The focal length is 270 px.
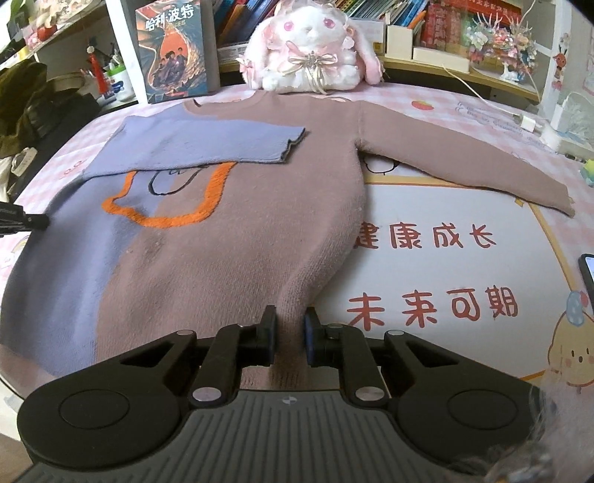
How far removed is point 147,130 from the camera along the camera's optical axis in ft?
1.130

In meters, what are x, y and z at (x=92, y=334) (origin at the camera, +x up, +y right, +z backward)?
(-0.062, -0.138, -0.155)

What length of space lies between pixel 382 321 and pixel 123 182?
303 millimetres

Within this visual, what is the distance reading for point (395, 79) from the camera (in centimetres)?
44.5

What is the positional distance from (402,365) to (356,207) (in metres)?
0.158

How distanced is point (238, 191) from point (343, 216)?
0.097 meters

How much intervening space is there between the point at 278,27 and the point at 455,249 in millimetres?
395

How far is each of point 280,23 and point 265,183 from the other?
0.297m

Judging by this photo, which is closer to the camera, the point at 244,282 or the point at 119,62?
the point at 244,282

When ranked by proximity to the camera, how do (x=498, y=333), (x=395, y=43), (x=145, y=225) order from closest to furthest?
(x=498, y=333) → (x=145, y=225) → (x=395, y=43)

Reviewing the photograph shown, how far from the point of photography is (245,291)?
0.173m

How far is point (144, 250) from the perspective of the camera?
202 millimetres

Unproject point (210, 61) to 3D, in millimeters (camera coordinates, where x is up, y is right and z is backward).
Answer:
(347, -143, -420)

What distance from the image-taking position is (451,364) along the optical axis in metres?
0.065

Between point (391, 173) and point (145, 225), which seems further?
point (391, 173)

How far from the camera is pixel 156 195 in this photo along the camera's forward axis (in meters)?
0.253

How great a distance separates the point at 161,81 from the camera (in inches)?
17.51

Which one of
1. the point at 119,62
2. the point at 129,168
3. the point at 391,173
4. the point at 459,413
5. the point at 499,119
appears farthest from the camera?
the point at 119,62

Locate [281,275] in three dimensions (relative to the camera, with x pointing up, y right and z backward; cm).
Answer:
(-1.8, -0.4, -17.9)

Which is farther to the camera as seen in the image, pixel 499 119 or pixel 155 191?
pixel 499 119

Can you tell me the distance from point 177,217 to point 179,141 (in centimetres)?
14.4

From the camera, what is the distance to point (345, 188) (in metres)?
0.228

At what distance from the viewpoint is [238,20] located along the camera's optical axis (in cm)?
42.7
